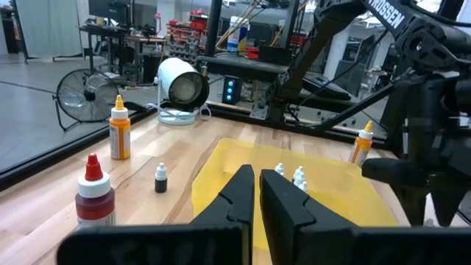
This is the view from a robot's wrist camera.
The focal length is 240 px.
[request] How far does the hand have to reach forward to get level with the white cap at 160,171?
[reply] That'd be 25.4 cm.
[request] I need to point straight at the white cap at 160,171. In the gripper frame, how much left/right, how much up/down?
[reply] Move 13.9 cm left and 13.8 cm down.
